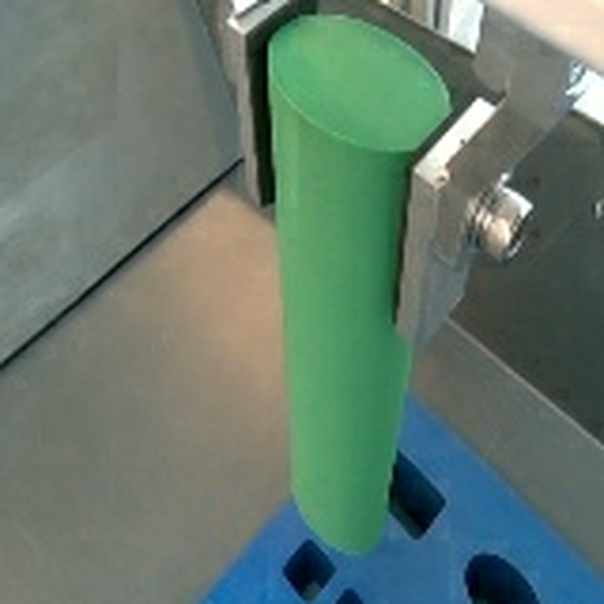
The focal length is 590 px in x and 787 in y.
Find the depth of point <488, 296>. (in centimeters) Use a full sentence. The distance between the lens and point <488, 296> is 44.6 centimeters.
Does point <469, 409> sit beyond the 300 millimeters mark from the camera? yes
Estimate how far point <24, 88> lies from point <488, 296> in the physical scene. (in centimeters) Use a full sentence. The vector from point <488, 296> to point <24, 88> has a length of 40.1 centimeters.
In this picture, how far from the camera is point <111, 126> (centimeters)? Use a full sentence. Point <111, 126> is at a depth of 54.2 centimeters.
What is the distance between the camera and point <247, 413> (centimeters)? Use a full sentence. The camera is separated from point <247, 413> by 44.7 centimeters.
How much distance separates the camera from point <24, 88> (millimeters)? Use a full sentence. From the viewpoint of this photo, point <24, 88> is 507 millimeters away.
